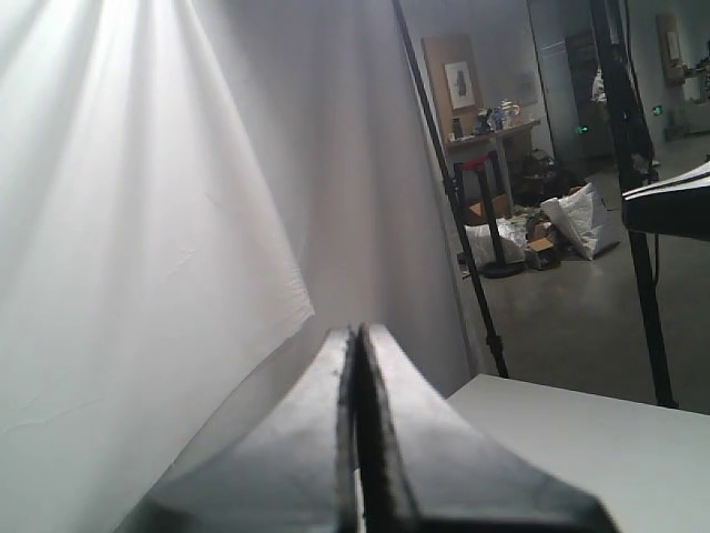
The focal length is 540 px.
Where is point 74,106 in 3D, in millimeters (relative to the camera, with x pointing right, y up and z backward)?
(-387, 189, -769)

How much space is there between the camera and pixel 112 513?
818 millimetres

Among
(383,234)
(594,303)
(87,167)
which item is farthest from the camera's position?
(594,303)

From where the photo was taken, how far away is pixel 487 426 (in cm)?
72.4

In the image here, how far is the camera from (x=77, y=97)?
0.771 m

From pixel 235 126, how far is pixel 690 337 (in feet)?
4.939

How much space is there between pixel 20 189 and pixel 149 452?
1.410 ft

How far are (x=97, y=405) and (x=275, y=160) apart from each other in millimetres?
468

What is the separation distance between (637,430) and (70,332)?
742 millimetres

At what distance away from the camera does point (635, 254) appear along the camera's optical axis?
1.020 m

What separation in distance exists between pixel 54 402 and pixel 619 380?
4.602 ft

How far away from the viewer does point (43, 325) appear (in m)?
0.750

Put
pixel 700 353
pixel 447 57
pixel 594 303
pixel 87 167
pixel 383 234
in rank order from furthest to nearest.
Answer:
pixel 447 57 → pixel 594 303 → pixel 700 353 → pixel 383 234 → pixel 87 167

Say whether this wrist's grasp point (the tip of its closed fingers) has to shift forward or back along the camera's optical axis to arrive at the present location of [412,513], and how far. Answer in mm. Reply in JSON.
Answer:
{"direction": "back", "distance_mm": 69}

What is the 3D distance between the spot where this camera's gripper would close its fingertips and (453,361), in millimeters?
1032

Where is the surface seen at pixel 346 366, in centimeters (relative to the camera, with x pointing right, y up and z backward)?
(-0.1, -2.2, -9.6)

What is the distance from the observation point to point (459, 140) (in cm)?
336.4

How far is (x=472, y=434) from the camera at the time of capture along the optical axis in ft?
0.243

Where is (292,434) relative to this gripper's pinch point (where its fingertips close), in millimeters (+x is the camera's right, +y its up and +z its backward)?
(-10, 6, 47)

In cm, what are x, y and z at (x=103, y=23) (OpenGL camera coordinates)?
(-35.6, 31.1, -78.9)

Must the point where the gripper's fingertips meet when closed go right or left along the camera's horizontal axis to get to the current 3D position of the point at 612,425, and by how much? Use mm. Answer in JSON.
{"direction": "right", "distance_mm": 310}

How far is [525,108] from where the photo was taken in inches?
135.78

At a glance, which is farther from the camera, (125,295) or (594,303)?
(594,303)

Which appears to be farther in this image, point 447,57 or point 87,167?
point 447,57

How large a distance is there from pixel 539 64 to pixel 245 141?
299.6cm

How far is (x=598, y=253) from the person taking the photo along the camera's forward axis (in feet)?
8.002

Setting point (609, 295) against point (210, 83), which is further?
point (609, 295)
